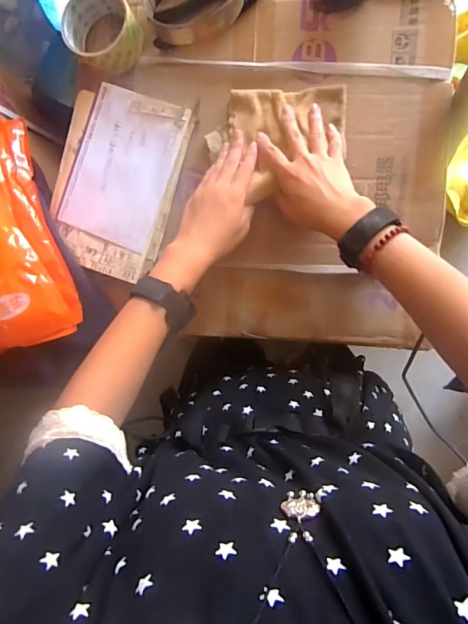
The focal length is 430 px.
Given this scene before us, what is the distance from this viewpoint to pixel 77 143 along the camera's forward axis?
1.725 feet

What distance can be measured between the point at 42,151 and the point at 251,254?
41.0cm

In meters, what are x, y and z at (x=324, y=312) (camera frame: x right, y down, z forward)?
(0.108, 0.000, 0.516)

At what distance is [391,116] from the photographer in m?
0.486

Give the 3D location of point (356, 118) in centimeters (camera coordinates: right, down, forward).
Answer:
(14.0, -22.3, 49.1)

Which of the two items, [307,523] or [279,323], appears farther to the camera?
[279,323]

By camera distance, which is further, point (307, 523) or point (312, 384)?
point (312, 384)

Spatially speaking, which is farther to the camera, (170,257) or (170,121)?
(170,121)

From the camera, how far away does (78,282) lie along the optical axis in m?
0.542

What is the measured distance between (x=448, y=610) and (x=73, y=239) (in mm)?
504

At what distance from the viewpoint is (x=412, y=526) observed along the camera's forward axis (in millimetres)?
235

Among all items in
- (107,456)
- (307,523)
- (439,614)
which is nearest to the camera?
(439,614)

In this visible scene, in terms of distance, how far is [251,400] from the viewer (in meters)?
0.466

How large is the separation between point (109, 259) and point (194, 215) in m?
0.133

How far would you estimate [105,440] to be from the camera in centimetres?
34.6

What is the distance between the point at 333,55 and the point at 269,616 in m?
0.534

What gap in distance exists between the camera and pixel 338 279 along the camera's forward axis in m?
0.506

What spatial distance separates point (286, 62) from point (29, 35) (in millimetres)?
730

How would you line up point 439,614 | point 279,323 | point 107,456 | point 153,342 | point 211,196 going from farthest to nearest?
point 279,323, point 211,196, point 153,342, point 107,456, point 439,614

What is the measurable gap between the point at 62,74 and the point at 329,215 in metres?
0.521

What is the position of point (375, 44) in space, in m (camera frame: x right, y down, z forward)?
(0.161, -0.305, 0.487)

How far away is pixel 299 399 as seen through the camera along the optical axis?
17.90 inches

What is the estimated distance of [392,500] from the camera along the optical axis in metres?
0.256
